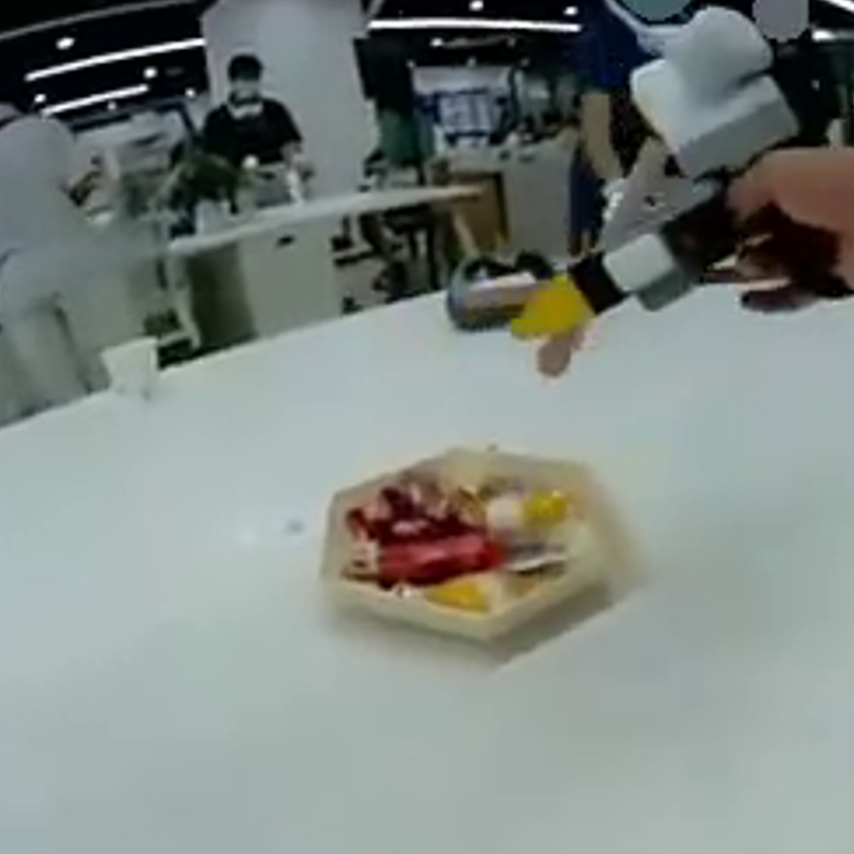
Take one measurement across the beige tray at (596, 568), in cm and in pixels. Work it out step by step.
Physical size ~ 20.3 cm
Edges: (327, 546), (628, 546)
Size in the image = 628 - 327 = 301 px
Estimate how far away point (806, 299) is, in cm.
34.1
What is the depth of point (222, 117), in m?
3.579
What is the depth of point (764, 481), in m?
0.554
